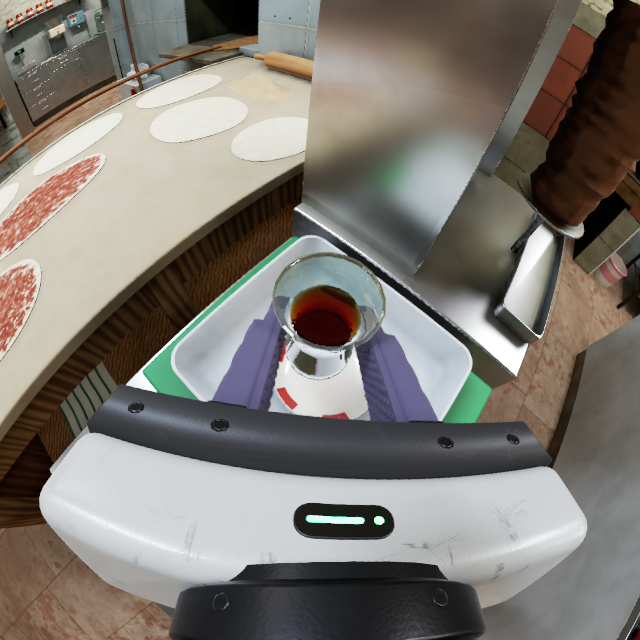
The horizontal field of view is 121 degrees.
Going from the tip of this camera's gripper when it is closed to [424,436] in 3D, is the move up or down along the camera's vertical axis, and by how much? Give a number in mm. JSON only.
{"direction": "down", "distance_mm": 33}

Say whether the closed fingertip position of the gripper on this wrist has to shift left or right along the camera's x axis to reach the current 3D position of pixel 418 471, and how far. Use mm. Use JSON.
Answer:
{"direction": "right", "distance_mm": 22}

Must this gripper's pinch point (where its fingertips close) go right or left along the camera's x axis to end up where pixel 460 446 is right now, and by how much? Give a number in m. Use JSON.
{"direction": "right", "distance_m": 0.036}

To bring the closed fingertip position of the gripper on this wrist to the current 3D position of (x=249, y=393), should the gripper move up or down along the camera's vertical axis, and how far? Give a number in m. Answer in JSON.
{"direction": "down", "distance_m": 0.027}

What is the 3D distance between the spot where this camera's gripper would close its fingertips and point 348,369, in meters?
0.098

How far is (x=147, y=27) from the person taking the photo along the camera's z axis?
1.161 metres

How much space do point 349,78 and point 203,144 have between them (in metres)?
0.566

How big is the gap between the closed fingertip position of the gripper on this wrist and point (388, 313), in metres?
0.124

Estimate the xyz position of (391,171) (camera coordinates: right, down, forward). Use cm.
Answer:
(8.1, -16.8, 30.9)

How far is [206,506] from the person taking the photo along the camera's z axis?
0.152ft

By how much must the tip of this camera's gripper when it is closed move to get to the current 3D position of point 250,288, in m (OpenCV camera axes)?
(-0.068, -0.028, 0.078)

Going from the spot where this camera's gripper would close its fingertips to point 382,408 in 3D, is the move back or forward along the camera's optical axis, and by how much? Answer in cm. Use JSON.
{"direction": "back", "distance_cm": 9.4}

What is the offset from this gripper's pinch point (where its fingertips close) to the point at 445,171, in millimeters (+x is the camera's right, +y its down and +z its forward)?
(125, -148, 56)

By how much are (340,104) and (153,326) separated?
1122 mm

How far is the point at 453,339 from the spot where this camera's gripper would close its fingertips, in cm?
14.8

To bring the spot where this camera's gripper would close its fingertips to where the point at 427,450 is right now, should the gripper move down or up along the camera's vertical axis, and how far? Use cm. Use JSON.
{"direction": "down", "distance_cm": 3.5}

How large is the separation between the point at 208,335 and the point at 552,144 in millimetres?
489

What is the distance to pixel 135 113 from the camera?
0.750 meters

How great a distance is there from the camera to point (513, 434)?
0.075m

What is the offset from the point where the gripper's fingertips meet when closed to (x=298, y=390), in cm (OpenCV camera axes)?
(-2.1, 6.6, 6.5)
